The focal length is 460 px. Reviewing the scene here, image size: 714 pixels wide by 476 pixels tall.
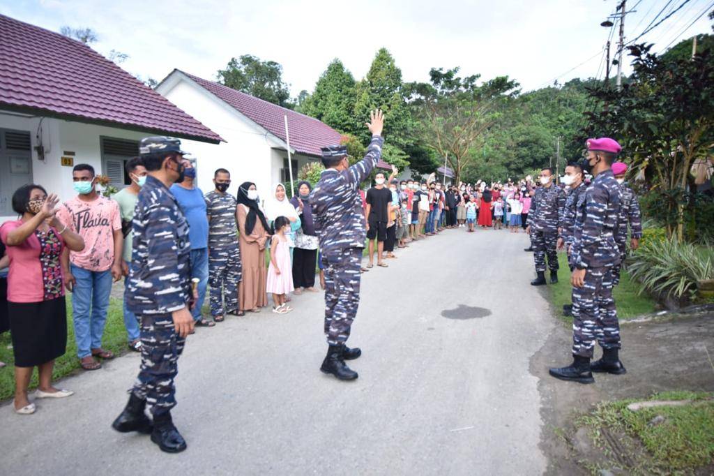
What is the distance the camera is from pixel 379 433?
11.2 feet

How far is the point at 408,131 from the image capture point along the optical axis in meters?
27.0

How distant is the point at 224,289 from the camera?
663 centimetres

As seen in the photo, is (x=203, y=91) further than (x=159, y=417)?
Yes

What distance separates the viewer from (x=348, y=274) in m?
4.44

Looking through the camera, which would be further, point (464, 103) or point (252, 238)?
point (464, 103)

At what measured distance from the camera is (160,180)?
3.12 m

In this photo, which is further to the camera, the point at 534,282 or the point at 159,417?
the point at 534,282

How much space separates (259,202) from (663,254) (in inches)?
241

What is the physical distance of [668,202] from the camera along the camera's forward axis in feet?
24.6

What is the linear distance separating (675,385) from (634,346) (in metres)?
1.13

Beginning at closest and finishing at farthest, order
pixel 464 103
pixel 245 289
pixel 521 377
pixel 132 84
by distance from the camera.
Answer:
pixel 521 377 → pixel 245 289 → pixel 132 84 → pixel 464 103

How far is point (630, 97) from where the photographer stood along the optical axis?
733 cm

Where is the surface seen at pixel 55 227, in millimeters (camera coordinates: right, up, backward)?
(-2461, 88, -3768)

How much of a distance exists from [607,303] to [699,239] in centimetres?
535

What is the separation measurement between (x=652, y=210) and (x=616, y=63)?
15.9 meters

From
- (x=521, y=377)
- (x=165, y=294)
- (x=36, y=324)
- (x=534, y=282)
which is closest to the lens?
(x=165, y=294)

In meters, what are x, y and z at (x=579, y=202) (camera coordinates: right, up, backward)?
(2.20, 0.36, -4.58)

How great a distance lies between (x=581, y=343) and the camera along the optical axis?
13.9 ft

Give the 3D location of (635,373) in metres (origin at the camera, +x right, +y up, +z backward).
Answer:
(2.64, -1.28, -4.38)

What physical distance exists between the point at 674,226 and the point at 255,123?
1394 cm

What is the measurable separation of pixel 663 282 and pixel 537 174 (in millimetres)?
40216

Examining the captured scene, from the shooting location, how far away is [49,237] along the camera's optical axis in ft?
12.7
